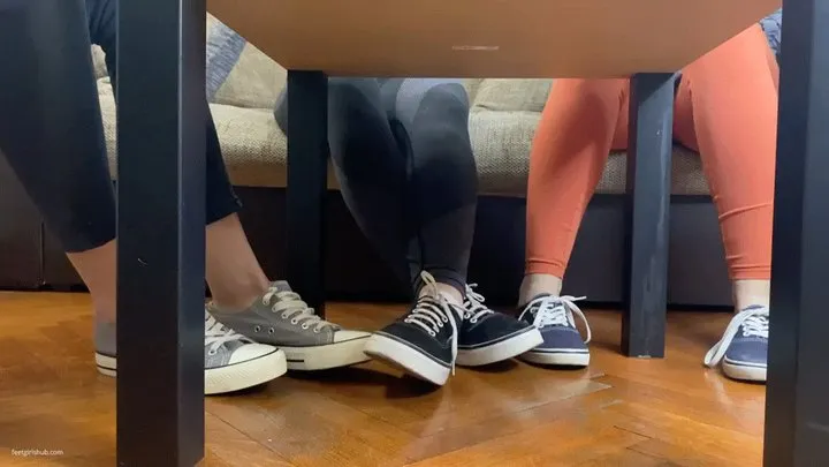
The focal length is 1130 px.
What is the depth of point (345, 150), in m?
1.705
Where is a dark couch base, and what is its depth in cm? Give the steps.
Position in the image: (489, 251)
Edges: (0, 269), (720, 251)
Size in pixels = √((720 - 0)² + (269 - 251)²) = 720 px
Real size ≈ 132.6 cm
Distance = focal length · real size / size in pixels = 1130 · 132.6 / 720 = 208.1 cm
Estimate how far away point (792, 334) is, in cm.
103.4
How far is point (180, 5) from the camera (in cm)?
107.2
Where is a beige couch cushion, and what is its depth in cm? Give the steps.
Position in the image: (486, 135)
Edges: (104, 126), (698, 167)
Size in pixels = √((698 - 104)² + (167 - 126)²) = 595 px
Real size ≈ 107.1 cm
Distance = focal length · real size / size in pixels = 1130 · 107.1 / 595 = 203.4 cm
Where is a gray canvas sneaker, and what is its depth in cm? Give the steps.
Position in the image: (220, 359)
Edges: (96, 345), (287, 368)
Size in pixels = √((287 - 96)² + (368 - 345)²) = 192 px
Real size ≈ 23.4 cm
Distance = focal length · real size / size in pixels = 1130 · 23.4 / 192 = 137.7 cm
